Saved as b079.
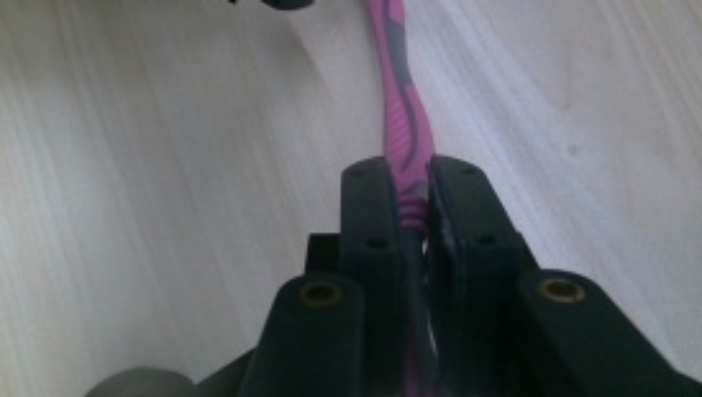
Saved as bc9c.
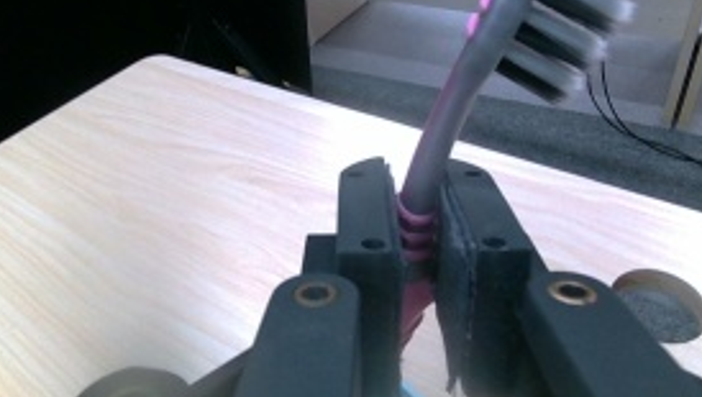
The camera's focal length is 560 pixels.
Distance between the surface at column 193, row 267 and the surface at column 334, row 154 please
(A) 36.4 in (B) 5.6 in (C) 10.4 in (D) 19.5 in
B
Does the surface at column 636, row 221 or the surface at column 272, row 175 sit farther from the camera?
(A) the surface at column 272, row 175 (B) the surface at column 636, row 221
A
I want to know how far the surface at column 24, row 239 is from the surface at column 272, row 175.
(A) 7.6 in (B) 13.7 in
A
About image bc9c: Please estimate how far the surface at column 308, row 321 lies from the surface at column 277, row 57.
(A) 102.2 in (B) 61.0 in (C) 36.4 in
B
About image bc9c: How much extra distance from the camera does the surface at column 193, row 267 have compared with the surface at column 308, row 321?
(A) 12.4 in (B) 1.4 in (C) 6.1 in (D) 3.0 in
A
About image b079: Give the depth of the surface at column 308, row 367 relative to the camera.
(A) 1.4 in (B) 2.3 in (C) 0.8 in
B
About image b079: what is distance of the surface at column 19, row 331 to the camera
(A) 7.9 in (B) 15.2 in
A
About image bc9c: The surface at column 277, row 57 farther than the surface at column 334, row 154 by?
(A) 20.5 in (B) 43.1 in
B
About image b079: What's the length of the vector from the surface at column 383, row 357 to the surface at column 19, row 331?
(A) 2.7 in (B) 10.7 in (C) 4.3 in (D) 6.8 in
D
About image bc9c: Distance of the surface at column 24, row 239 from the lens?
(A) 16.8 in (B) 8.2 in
A
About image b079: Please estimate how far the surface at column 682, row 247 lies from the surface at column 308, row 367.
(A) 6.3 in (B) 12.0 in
A
